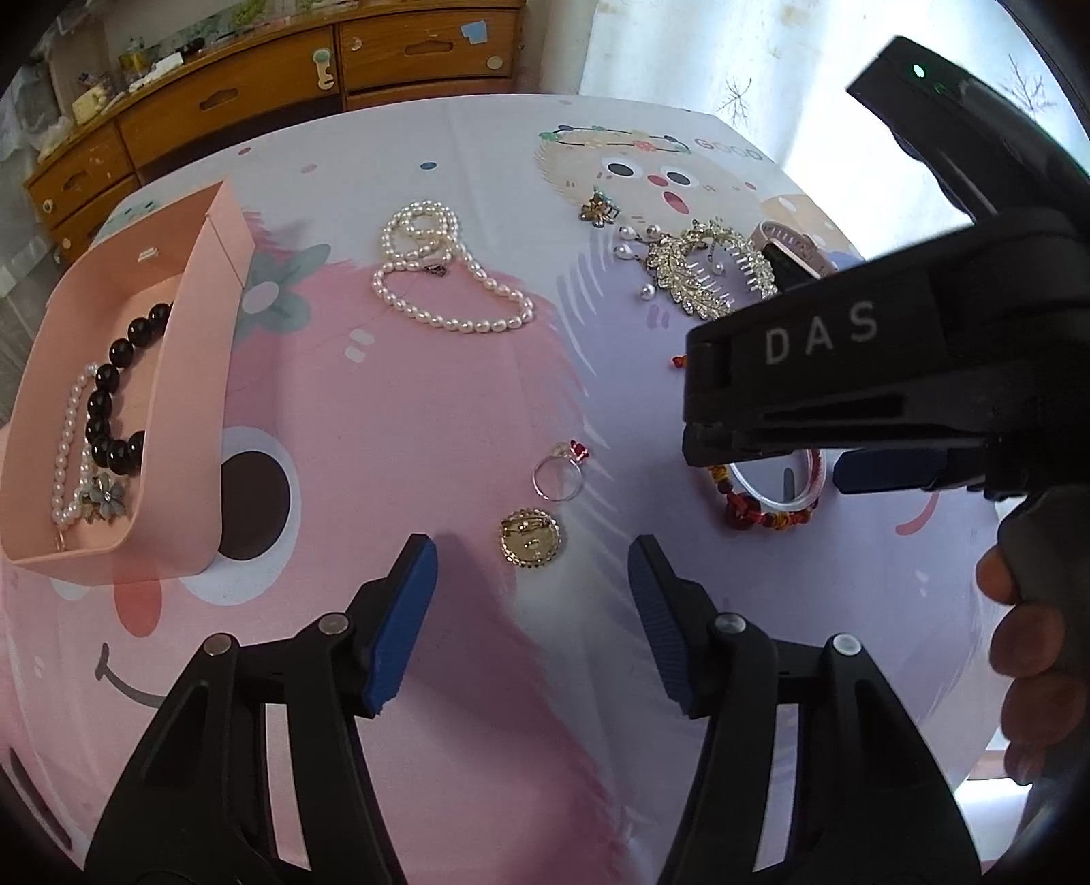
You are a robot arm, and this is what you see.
**Question:** To be placed on the pink box at <183, 379>, does the gold charm at <528, 533> have to go down or up in the frame?
**Answer:** up

**Question:** Toward the gold charm at <528, 533>: must the pink box at <183, 379> shift left or right in the frame?
**Answer:** right

**Question:** Is the gold charm at <528, 533> thinner than 0.36 inches across? Write 1 for yes and 0 for no.
**Answer:** 0

